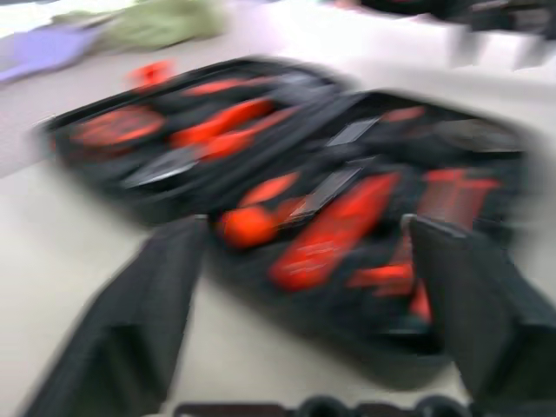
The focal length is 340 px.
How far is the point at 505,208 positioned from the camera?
18.9 cm

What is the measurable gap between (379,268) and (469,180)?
100 millimetres

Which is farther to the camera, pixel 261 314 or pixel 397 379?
pixel 261 314

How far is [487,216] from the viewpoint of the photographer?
18.3cm

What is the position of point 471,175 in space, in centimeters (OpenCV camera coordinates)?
(12.4, -2.2, 21.7)

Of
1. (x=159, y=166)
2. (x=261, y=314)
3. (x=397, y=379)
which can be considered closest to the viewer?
(x=397, y=379)

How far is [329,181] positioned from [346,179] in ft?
0.04

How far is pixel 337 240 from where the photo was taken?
16.7cm

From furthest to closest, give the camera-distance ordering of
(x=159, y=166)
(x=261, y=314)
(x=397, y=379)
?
(x=159, y=166) → (x=261, y=314) → (x=397, y=379)

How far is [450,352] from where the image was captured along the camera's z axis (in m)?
0.08

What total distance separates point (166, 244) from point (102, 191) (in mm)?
130

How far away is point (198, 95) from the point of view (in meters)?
0.28

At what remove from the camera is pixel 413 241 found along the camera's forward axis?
101 mm

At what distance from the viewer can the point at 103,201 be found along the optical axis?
0.20 meters

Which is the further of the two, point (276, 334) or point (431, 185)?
point (431, 185)

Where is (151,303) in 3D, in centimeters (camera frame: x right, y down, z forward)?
(-2.3, 1.8, 6.4)

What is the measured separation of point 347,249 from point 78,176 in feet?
0.53

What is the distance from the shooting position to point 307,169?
0.21 metres

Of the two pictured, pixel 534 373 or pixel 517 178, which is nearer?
pixel 534 373

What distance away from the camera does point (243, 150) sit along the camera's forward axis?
0.709 feet

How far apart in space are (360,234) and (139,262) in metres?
0.12

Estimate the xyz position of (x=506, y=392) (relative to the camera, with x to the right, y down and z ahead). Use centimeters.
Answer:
(4.5, 3.5, 6.5)

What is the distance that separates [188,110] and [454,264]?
0.23 metres
